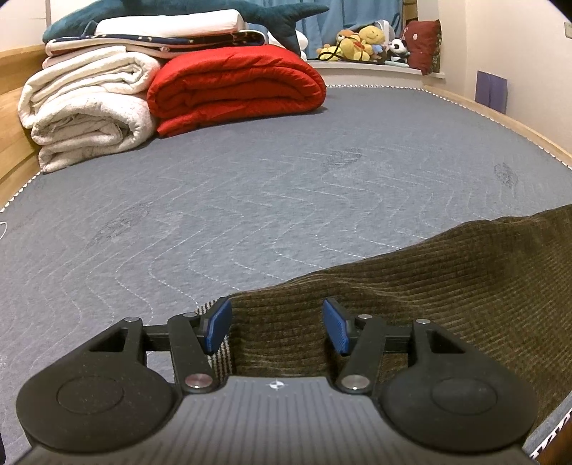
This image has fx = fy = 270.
Measured in 3D, the distance from point (315,49) to point (331,146) is 151.7 cm.
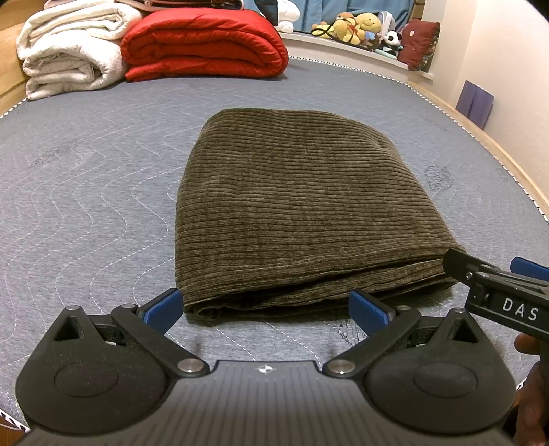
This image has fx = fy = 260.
Measured in 3D, the distance from point (56,311) to point (186,134) is 32.6 cm.
